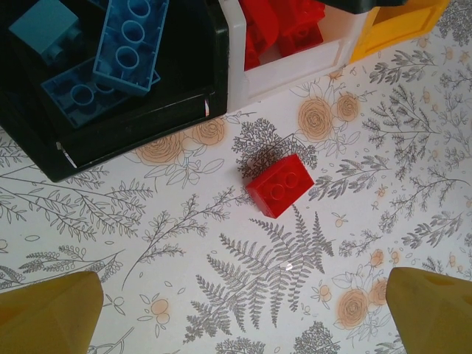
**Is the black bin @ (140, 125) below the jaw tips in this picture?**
no

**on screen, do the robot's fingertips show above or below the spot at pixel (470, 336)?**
above

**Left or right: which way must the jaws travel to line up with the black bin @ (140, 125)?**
left

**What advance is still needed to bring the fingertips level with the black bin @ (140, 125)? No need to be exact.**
10 cm

